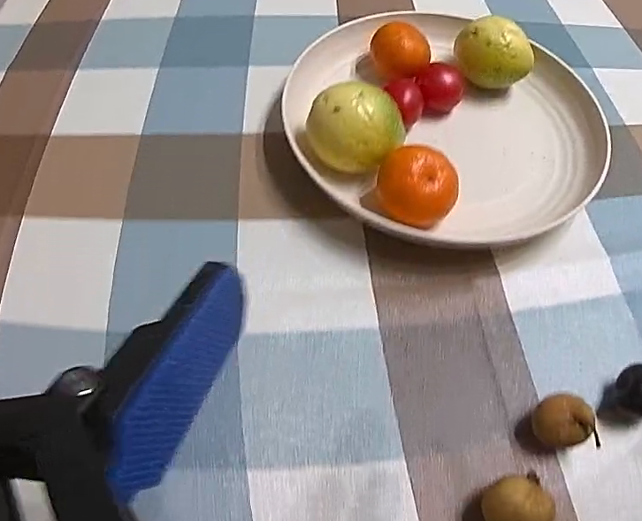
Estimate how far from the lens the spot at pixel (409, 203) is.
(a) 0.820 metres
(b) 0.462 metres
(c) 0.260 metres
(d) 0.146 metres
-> c
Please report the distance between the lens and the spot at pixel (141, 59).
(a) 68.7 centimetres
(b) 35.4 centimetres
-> b
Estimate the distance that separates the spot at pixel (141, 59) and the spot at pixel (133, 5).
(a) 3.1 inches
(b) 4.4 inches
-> a
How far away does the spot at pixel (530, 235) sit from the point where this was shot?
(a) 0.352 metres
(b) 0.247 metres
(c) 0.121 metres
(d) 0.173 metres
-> b
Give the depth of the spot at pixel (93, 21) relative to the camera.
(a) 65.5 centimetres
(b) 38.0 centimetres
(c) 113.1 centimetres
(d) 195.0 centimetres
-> b
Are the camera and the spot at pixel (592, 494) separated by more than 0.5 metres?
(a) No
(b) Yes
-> a
